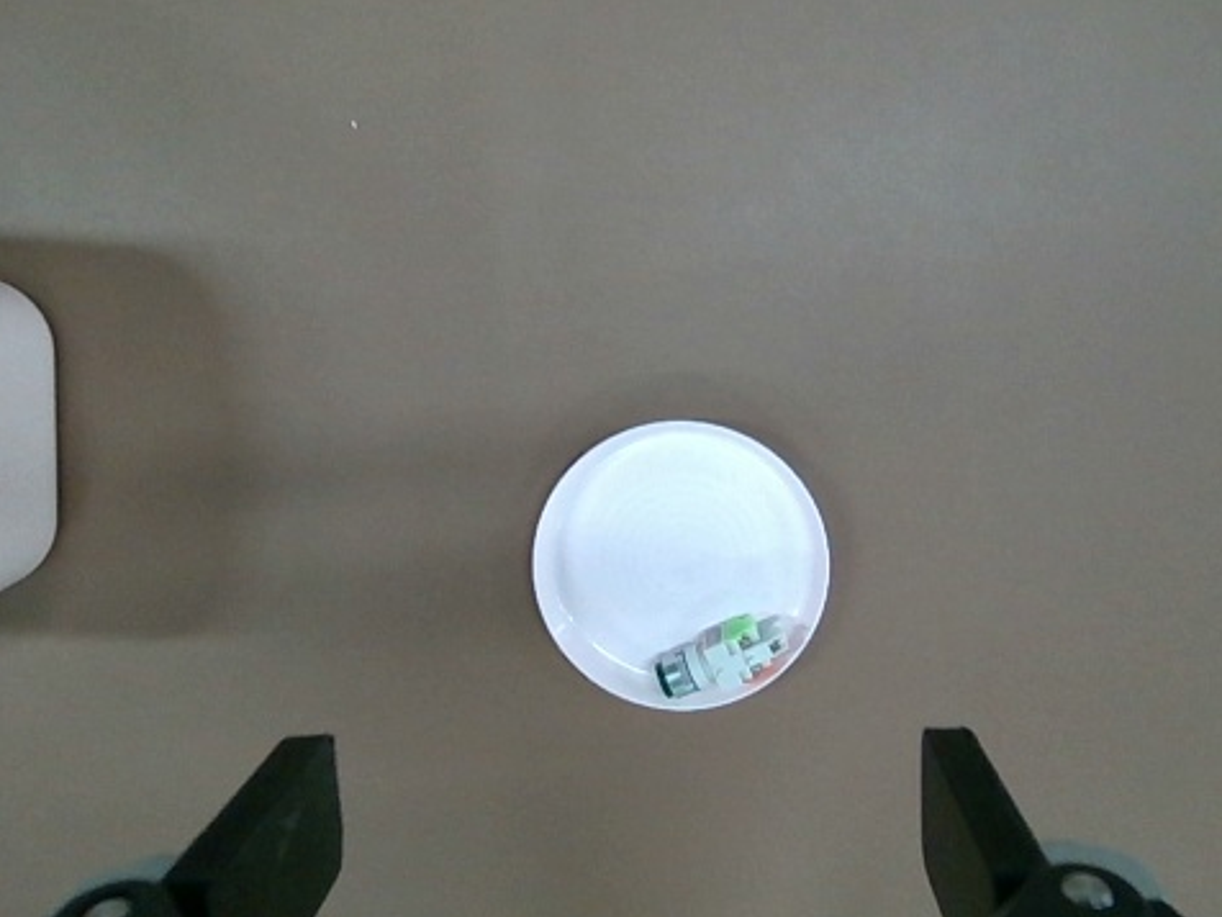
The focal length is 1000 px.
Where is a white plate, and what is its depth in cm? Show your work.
Pixel: (676, 527)
Endpoints: (535, 566), (827, 566)
Apparent span = 827 - 535 = 292 px
True span ~ 18.3 cm
Depth = focal length * true span / apparent span = 1000 * 18.3 / 292 = 62.7 cm
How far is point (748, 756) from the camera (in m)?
0.645
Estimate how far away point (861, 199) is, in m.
0.607
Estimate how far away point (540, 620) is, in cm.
63.8
